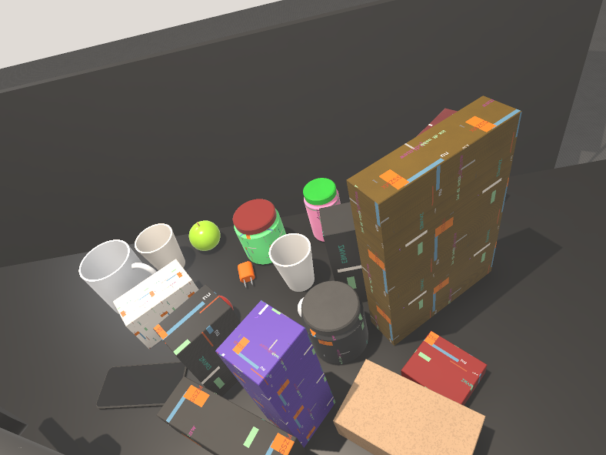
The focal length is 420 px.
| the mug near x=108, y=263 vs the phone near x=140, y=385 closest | the phone |
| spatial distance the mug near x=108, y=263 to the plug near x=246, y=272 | 264 mm |
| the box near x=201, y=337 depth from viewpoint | 537 mm |
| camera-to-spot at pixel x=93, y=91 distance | 991 mm |
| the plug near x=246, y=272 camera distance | 758 mm |
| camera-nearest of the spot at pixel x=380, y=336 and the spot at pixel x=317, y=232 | the spot at pixel x=380, y=336 |
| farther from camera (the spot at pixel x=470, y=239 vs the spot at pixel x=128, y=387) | the spot at pixel x=128, y=387 |
